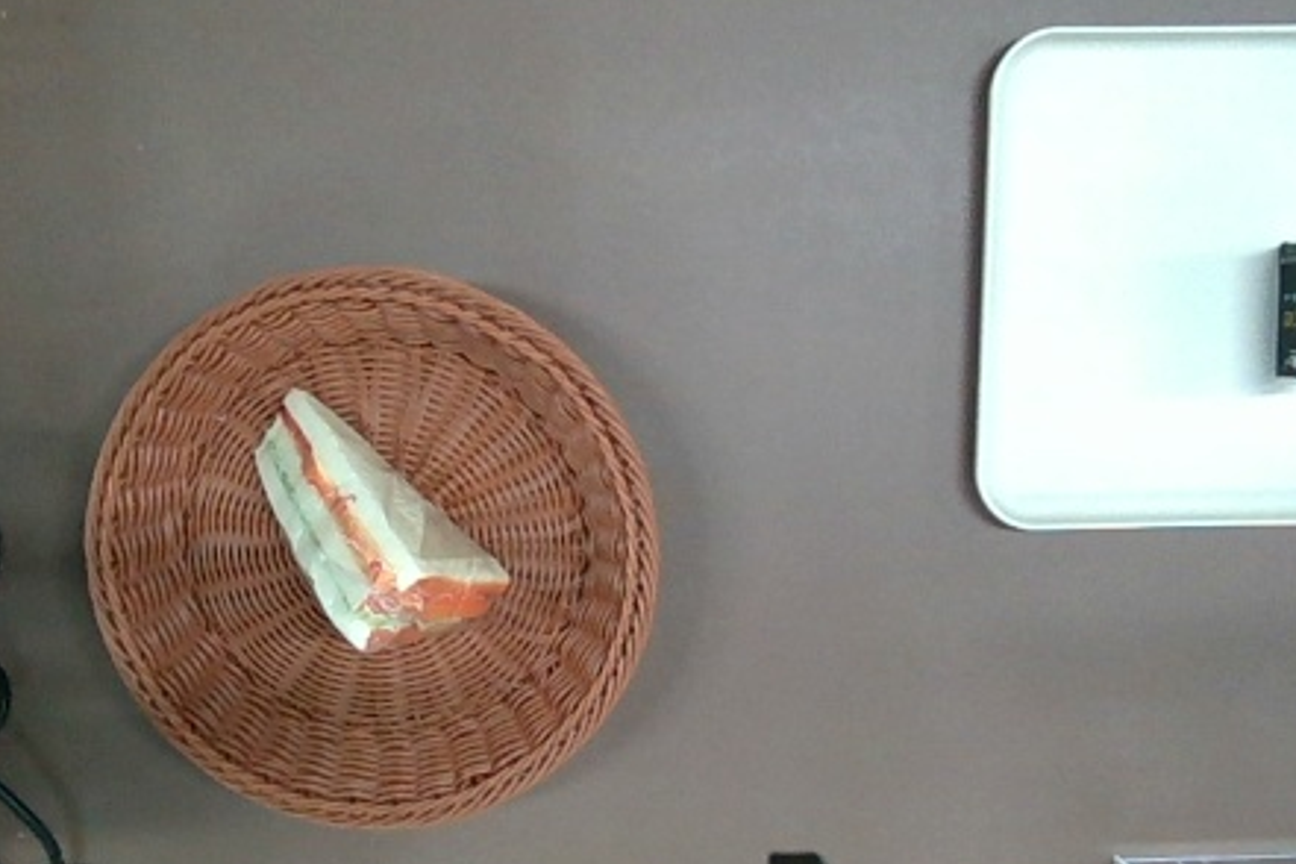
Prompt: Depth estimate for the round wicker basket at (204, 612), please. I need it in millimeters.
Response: Around 627 millimetres

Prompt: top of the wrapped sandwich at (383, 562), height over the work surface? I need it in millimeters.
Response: Around 131 millimetres

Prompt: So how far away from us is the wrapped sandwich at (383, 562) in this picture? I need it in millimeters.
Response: Around 512 millimetres

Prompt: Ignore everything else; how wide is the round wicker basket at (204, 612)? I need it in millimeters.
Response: Around 291 millimetres

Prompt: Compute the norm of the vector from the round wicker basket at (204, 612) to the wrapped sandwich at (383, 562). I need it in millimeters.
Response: Around 170 millimetres

